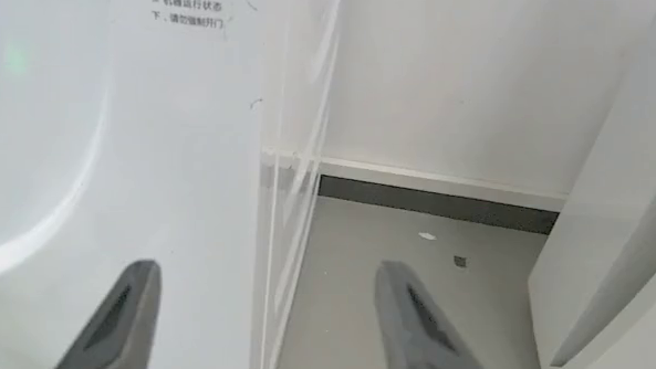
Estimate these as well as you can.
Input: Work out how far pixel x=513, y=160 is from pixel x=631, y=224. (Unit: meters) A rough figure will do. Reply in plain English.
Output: As the crow flies, pixel x=513, y=160 to pixel x=631, y=224 is 0.31 metres.
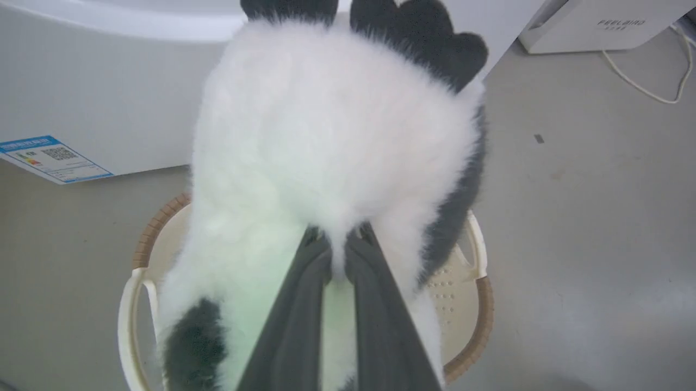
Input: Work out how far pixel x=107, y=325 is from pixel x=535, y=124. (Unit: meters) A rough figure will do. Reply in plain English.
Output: As the crow flies, pixel x=107, y=325 to pixel x=535, y=124 is 0.81 metres.
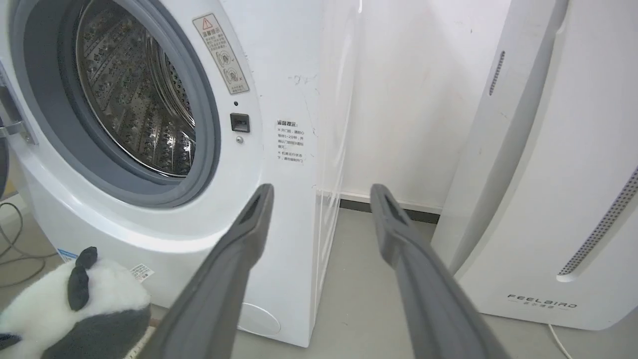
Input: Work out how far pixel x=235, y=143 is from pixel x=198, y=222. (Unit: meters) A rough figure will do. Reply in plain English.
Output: As the crow flies, pixel x=235, y=143 to pixel x=198, y=222 is 0.17 metres.
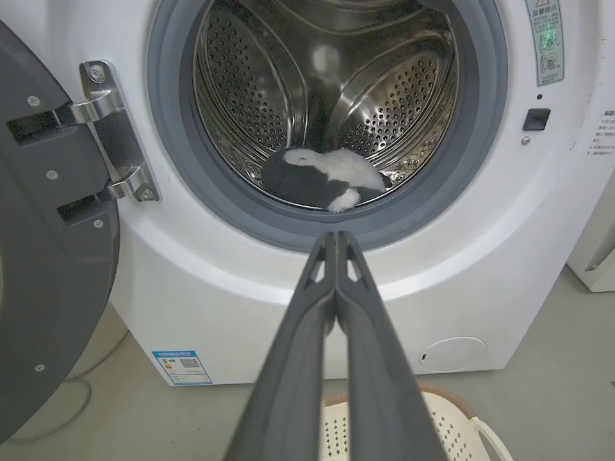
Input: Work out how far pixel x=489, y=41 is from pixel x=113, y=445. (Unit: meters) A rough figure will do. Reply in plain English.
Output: As the crow flies, pixel x=489, y=41 to pixel x=113, y=445 is 0.77 metres.
